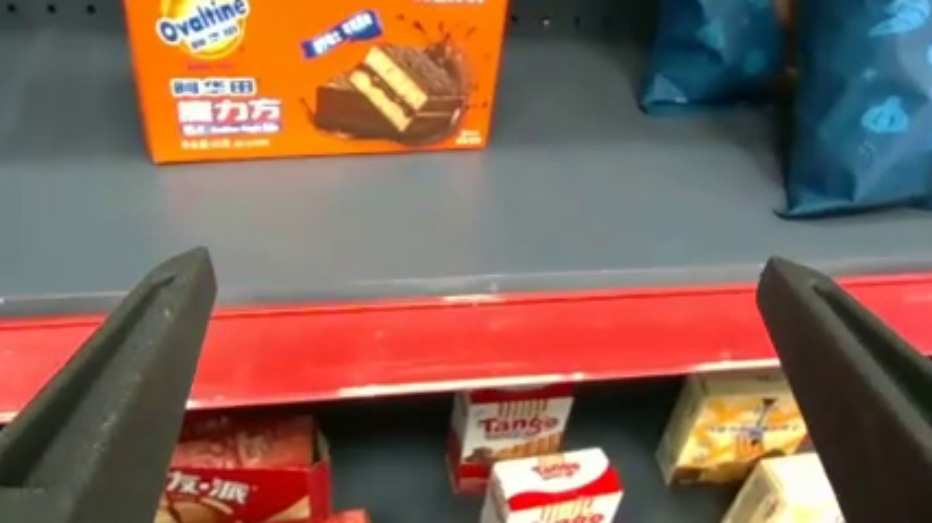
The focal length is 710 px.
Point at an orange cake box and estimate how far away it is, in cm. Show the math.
Pixel: (316, 38)
Opposite edges: (131, 44), (501, 44)
Apparent size = 501 - 131 = 370 px
Actual size ≈ 17.2 cm
Depth = focal length * actual size / apparent size = 710 * 17.2 / 370 = 33.0 cm
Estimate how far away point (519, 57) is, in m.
0.500
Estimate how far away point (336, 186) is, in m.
0.346
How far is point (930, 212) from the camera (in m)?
0.363
